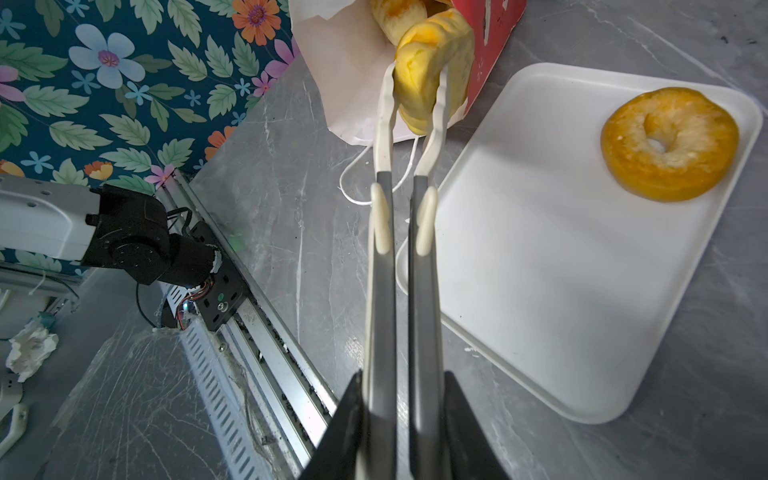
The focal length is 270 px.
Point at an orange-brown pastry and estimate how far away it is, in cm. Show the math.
Position in the image: (670, 115)
Edge pixels: (639, 95), (703, 193)
Apparent span = √((703 − 639)² + (193 − 95)²) = 117 px
Physical span ≈ 9.5 cm
Distance = focal length × physical span ÷ apparent span = 270 × 9.5 ÷ 117 = 21.9 cm
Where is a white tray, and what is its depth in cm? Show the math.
Position in the image: (566, 261)
Edge pixels: (501, 368), (639, 76)
Apparent span = √((639 − 501)² + (368 − 76)²) = 323 px
Physical span ≈ 31.0 cm
Distance = focal length × physical span ÷ apparent span = 270 × 31.0 ÷ 323 = 25.9 cm
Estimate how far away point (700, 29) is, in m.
0.28
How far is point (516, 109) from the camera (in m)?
0.33
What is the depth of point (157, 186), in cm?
59.1
